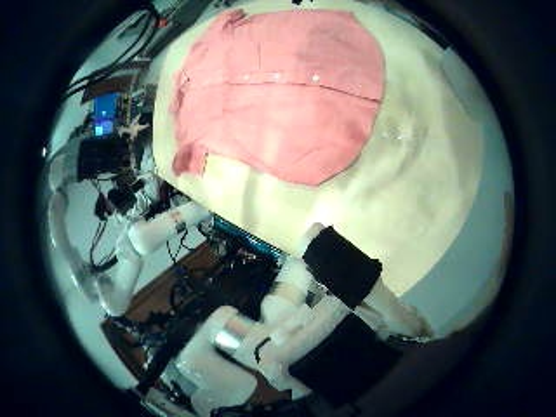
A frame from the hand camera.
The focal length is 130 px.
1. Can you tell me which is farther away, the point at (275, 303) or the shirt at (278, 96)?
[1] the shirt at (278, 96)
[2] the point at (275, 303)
2
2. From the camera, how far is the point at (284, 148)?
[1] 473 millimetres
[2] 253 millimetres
2
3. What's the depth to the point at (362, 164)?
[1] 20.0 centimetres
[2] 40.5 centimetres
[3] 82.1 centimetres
1
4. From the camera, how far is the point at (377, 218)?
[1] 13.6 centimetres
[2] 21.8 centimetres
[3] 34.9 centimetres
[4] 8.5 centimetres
2
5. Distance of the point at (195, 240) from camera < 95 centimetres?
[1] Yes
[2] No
2
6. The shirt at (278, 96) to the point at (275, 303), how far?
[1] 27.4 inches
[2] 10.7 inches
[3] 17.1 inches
3
